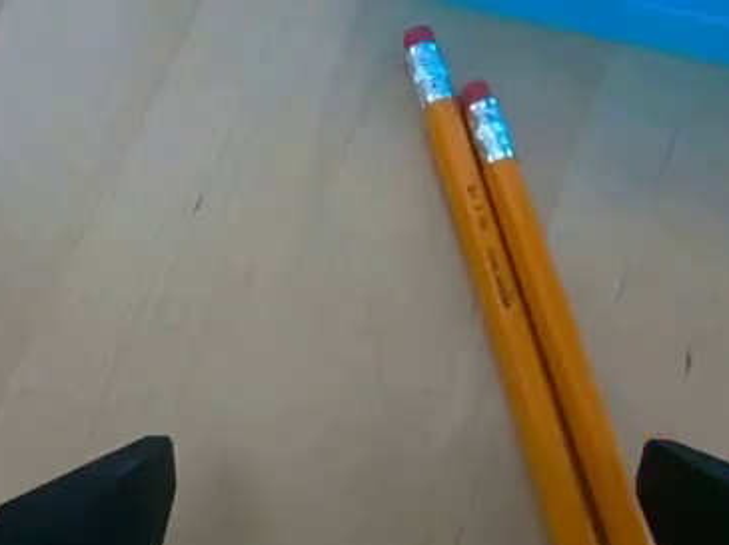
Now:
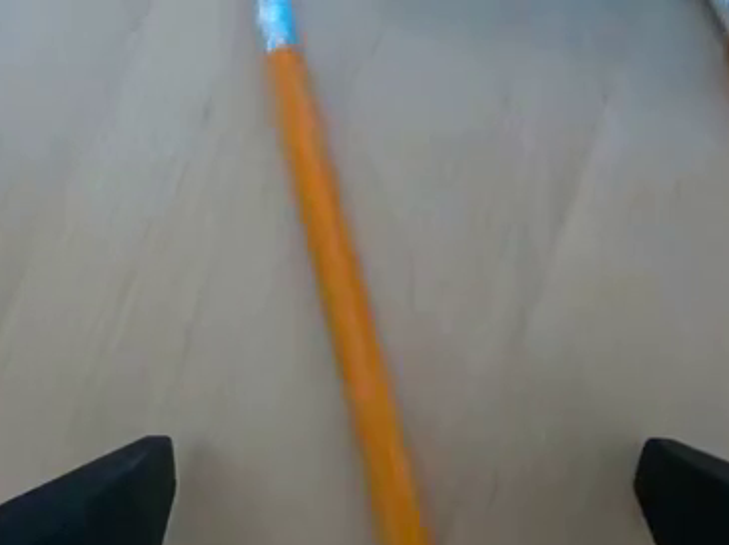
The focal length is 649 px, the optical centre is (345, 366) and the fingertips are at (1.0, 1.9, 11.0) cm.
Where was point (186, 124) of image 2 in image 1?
[179, 214]
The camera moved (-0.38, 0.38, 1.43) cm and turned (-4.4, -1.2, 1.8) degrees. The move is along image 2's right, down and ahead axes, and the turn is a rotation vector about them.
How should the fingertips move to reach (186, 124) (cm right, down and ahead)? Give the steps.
In image 1: (179, 214)
Lens distortion: small
Corrected for the turn = (179, 214) rotated by (4.4, 1.2, -1.8) degrees = (185, 167)
Shift in y = 167 − 124 = 43 px
Pixels from centre = 167 − 366 = -199 px
Depth = (focal length × move down − pixels from centre × move ahead) / shift = (649 × 0.38 − (-199) × 1.43) / 43 = (246.62 − (-284.57)) / 43 = 531.19 / 43 = 12.4 cm
Right of the camera = (x − centre x) × depth / focal length = (186 − 345) × 12.4 / 649 = -3.0 cm
Down from the camera = (y − centre y) × depth / focal length = (124 − 366) × 12.4 / 649 = -4.6 cm
From the fingertips = (right, down, depth) − fingertips = (-3.0, -4.6, 12.4) − (1.0, 1.9, 11.0) = (-4.0, -6.5, 1.4) cm
Between the fingers? no
